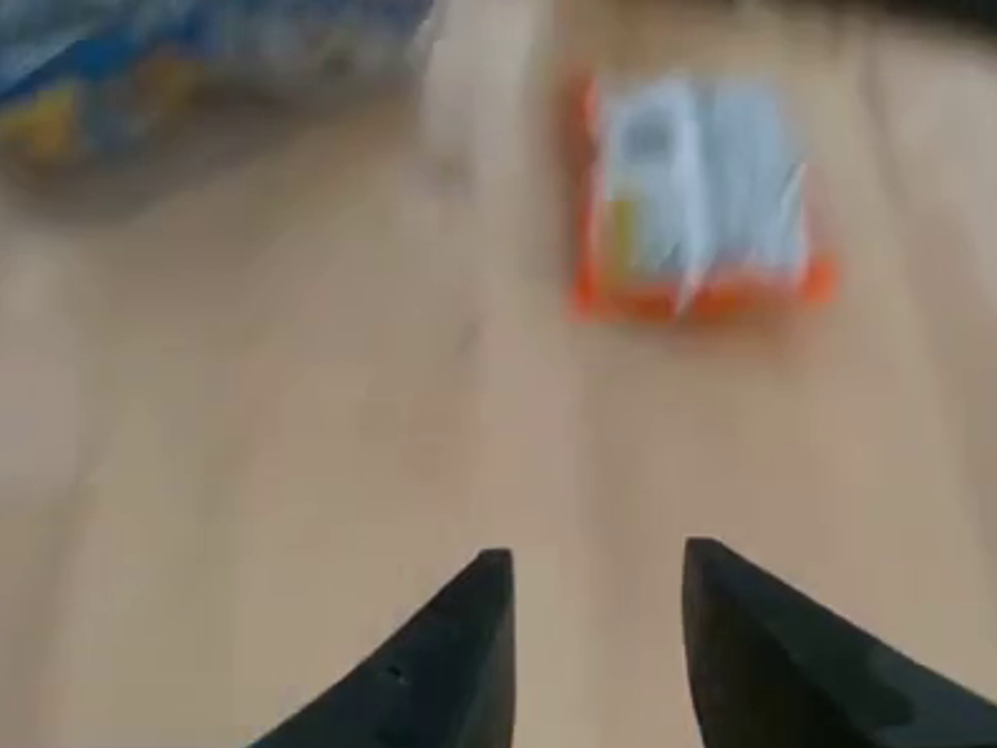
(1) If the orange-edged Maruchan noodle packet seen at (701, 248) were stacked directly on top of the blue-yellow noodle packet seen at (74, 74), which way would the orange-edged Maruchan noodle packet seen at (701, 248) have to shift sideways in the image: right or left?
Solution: left
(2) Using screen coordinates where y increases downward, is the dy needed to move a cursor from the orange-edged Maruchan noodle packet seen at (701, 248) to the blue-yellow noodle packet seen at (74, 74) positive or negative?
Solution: negative
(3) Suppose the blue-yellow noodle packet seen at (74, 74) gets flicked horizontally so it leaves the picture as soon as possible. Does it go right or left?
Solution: left
